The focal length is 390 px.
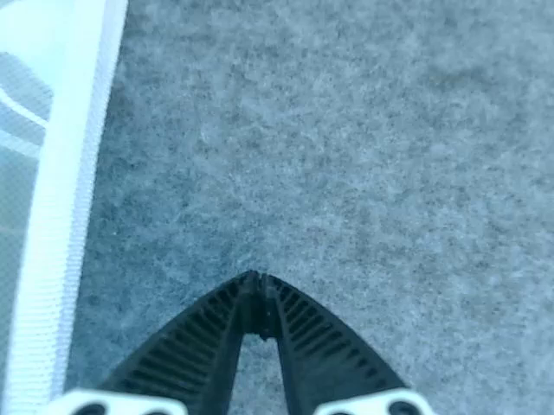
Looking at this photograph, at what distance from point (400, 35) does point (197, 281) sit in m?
0.119

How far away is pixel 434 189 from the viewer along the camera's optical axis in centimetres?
14.1

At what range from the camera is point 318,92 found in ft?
0.479

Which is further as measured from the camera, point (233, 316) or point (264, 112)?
point (264, 112)

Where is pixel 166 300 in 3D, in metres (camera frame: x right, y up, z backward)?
(-0.042, -0.032, -0.134)

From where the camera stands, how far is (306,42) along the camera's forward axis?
14.9 centimetres

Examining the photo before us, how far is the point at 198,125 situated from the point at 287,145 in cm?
3.4

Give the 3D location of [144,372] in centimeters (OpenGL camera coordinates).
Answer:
(-3.1, -3.5, -8.4)

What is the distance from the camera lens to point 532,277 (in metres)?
0.137

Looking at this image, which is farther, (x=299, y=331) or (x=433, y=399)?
(x=433, y=399)

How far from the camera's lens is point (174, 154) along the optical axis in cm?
14.2

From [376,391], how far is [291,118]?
0.097m

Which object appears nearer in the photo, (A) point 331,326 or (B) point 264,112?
(A) point 331,326

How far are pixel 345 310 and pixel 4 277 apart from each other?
0.113 m

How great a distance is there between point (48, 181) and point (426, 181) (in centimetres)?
11.9

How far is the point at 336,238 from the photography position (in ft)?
0.453

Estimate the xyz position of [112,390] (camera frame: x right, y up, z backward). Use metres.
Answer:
(-0.035, -0.037, -0.079)

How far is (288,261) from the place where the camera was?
137mm

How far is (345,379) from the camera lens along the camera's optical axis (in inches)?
3.26

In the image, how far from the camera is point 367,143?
0.471 ft

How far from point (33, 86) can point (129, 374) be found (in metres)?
0.108
